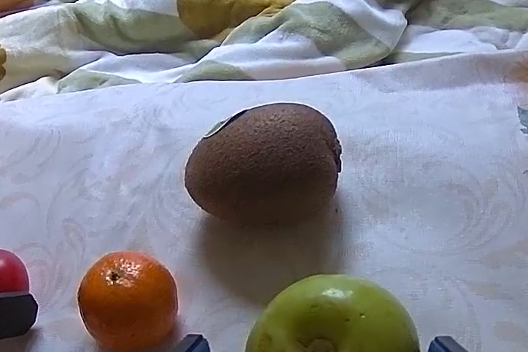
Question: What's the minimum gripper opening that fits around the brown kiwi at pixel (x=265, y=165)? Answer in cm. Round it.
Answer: 6

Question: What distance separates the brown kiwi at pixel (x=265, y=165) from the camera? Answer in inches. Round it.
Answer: 8

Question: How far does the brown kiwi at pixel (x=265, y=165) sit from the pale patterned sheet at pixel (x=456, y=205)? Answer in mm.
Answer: 80

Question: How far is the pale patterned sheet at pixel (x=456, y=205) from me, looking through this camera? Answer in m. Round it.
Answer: 0.22

